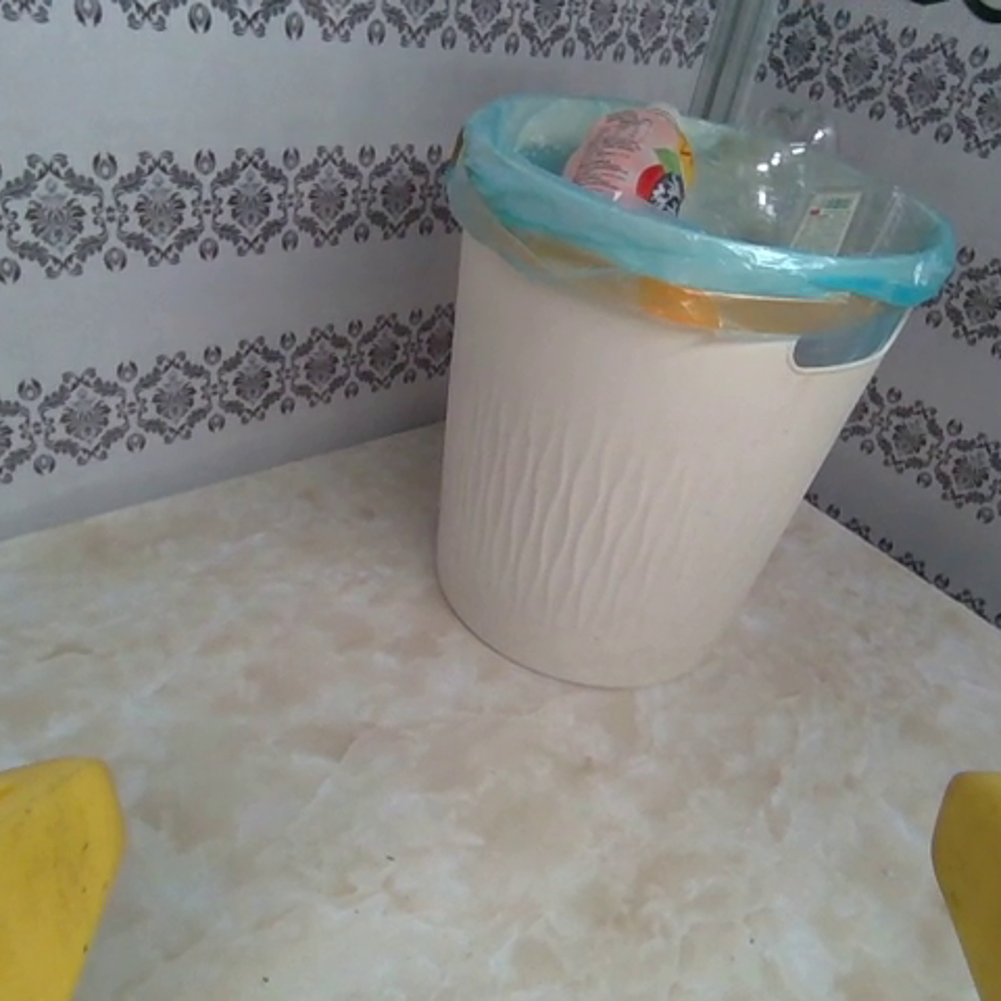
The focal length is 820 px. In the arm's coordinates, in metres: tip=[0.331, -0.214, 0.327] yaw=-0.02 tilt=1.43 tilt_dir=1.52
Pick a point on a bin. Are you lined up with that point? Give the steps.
Bin: pixel (620, 480)
Where the gripper would land, going straight down: below the picture
Offset right in the picture ≈ 0.075 m
Offset up in the picture ≈ 0.301 m
Picture right, in the arm's axes = (cos(yaw), sin(yaw)) = (cos(-0.02), sin(-0.02)) = (1.000, -0.020)
Picture up, in the arm's axes = (-sin(yaw), cos(yaw)) = (0.020, 1.000)
Move = offset right · picture right + offset up · picture up = 0.075 · (1.000, -0.020) + 0.301 · (0.020, 1.000) = (0.081, 0.299) m
New position = tip + move = (0.331, -0.214) + (0.081, 0.299) = (0.412, 0.085) m
Distance to move = √(0.081² + 0.299²) = 0.310 m
Lined up (within 0.02 m)? 0.310 ≥ 0.02, so no
